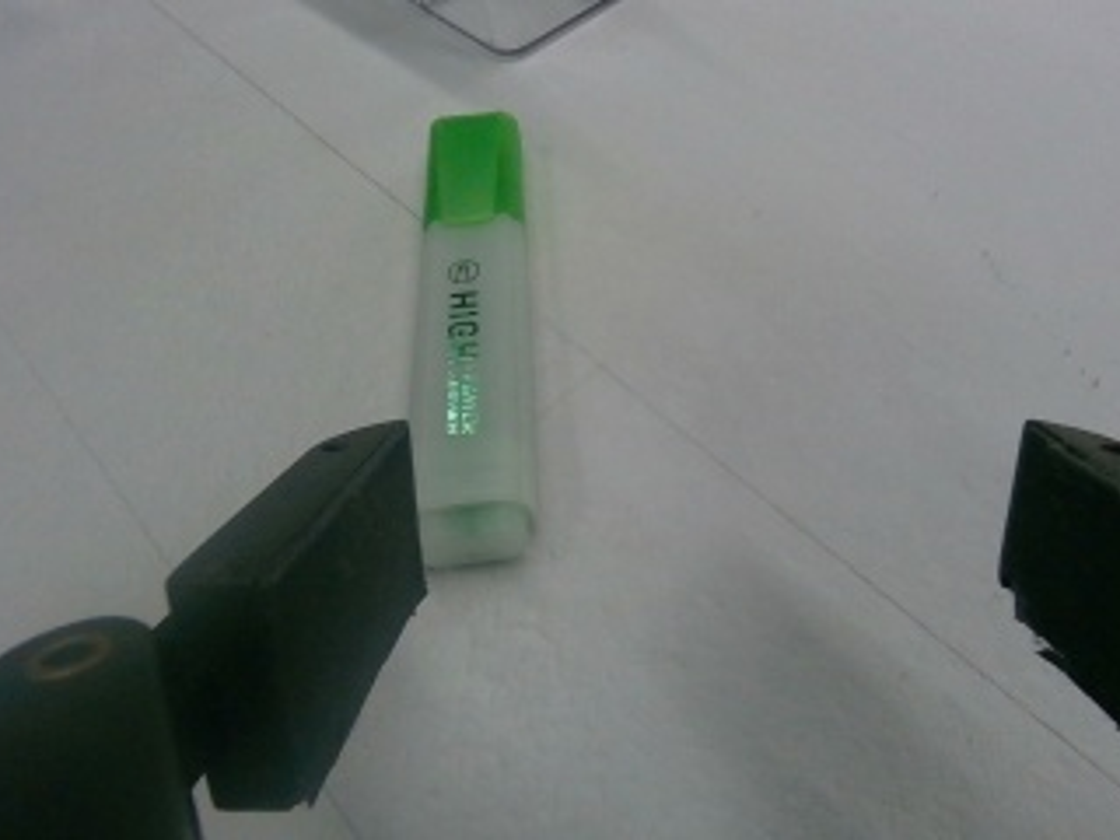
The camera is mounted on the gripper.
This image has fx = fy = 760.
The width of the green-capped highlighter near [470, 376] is 2.3 centimeters.
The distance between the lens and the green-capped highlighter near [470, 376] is 15.4 centimeters.
